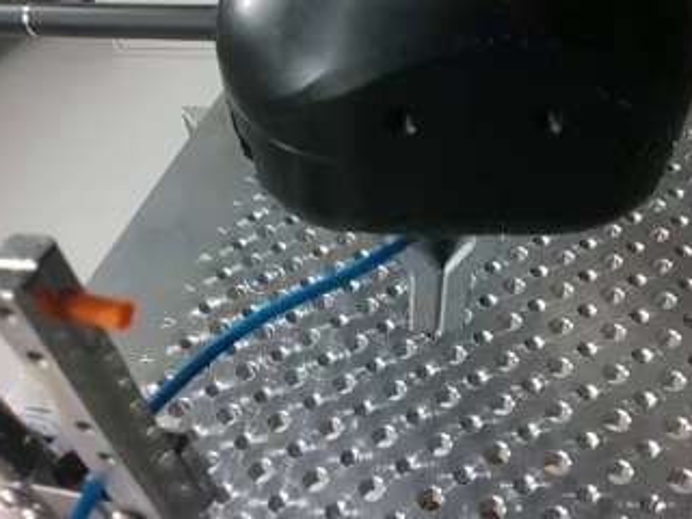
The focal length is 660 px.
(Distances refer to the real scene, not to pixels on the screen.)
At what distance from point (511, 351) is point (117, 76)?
1889 mm

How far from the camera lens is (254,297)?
29.2 cm

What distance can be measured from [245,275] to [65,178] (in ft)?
4.741

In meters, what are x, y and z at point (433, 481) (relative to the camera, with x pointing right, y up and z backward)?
(0.030, -0.075, -0.220)

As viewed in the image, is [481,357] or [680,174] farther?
[680,174]

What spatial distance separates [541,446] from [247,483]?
0.337 ft

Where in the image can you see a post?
(85, 368)

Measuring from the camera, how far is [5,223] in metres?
1.505

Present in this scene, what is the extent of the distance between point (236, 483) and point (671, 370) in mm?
163

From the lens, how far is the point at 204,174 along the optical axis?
1.191ft

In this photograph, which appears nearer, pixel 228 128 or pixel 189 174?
pixel 189 174

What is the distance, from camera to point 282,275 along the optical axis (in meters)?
0.300

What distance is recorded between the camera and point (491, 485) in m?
0.216

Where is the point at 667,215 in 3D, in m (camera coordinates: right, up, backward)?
(0.148, 0.021, -0.297)

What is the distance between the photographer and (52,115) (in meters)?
1.805

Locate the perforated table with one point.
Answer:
[682, 379]

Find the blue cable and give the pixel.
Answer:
(275, 308)

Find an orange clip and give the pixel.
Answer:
(96, 310)

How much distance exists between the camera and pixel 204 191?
1.157 ft

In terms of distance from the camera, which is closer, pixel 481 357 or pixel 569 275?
pixel 481 357

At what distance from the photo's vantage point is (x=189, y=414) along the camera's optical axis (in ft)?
0.831
